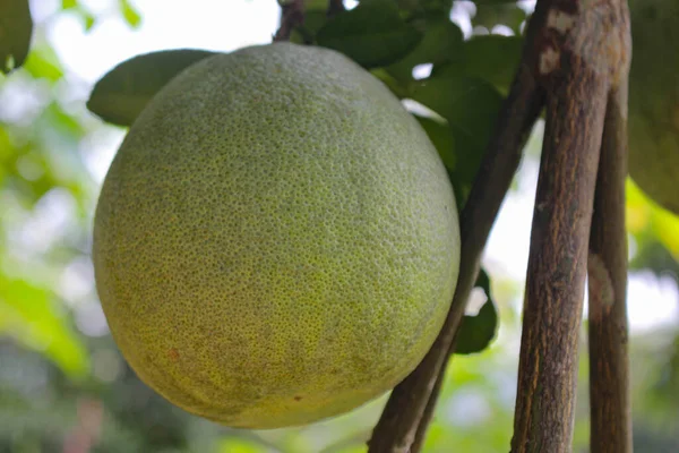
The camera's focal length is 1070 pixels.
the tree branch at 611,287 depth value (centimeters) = 44.5
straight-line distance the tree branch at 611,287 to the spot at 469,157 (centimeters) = 9.7
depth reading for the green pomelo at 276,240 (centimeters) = 38.8
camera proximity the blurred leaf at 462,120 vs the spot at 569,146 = spot at 569,146
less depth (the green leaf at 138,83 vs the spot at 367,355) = spot at 367,355
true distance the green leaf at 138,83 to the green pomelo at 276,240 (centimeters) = 16.3
